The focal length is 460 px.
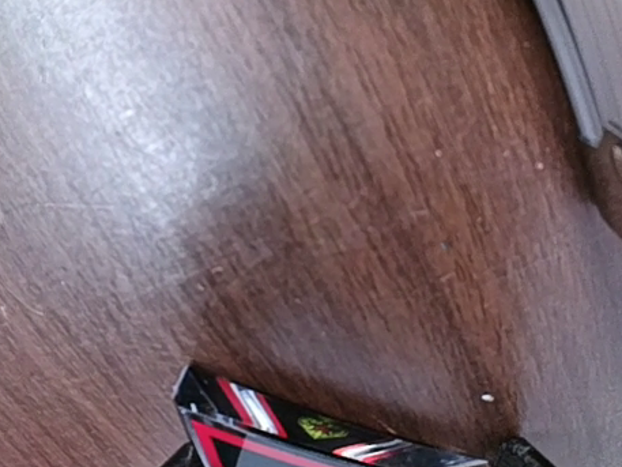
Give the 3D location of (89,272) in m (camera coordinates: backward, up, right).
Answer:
(-0.075, -0.007, -0.039)

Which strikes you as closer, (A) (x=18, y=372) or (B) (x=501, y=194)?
(B) (x=501, y=194)

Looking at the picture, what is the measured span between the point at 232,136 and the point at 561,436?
0.09 meters

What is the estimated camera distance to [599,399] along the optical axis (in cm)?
8.2

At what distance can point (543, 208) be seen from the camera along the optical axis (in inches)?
2.53

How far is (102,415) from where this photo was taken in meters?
0.09

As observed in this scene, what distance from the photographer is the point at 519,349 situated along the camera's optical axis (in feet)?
0.25

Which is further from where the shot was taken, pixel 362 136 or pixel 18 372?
pixel 18 372

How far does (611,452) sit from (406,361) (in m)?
0.07

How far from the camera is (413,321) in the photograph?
0.07 metres

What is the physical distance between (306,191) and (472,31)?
0.105 ft

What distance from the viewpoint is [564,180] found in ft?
0.20

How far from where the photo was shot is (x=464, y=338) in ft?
0.25

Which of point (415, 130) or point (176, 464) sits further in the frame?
point (176, 464)

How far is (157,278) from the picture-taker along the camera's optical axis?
0.07 m

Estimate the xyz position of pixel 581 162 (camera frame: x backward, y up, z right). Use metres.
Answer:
(-0.060, 0.010, 0.040)

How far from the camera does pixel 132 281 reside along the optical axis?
0.07 meters

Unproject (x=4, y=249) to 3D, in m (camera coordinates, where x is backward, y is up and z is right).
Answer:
(-0.075, -0.003, -0.059)

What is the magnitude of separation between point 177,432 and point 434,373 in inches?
2.22

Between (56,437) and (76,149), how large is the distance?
0.262 ft
